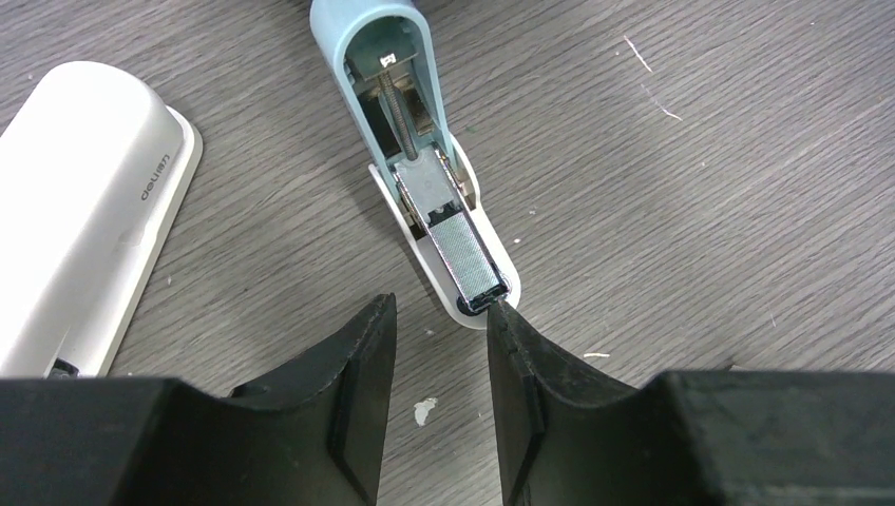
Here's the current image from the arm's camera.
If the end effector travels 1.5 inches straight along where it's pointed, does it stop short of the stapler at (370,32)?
nope
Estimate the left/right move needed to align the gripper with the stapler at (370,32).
Best guess: 0.5 inches to the left.
